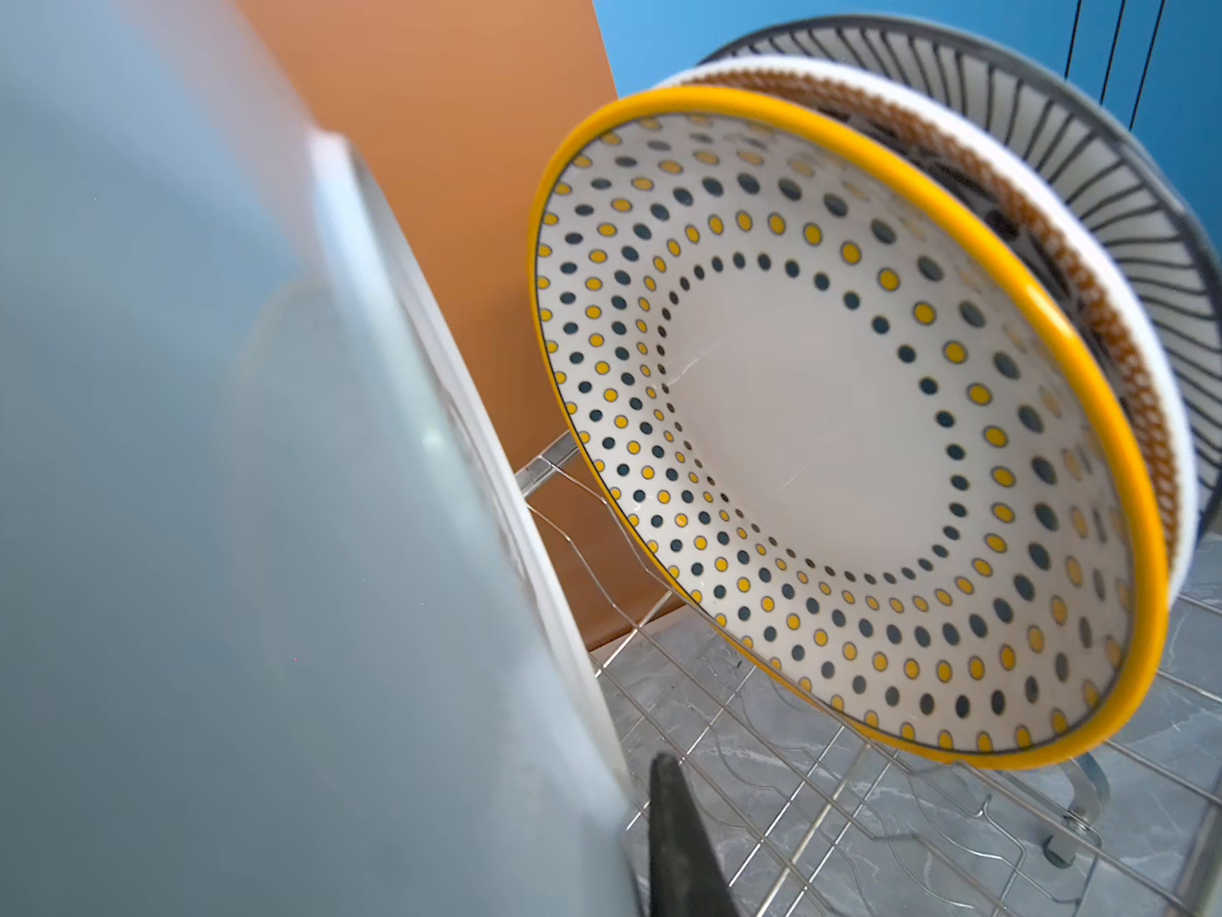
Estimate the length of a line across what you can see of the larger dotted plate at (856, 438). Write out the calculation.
True span: about 17.2 cm
Edges: (566, 141), (1134, 709)
Apparent span = sqrt((1134 - 566)^2 + (709 - 141)^2) = 803 px
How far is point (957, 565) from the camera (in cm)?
15.3
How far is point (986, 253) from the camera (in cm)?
8.1
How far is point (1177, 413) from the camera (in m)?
0.091
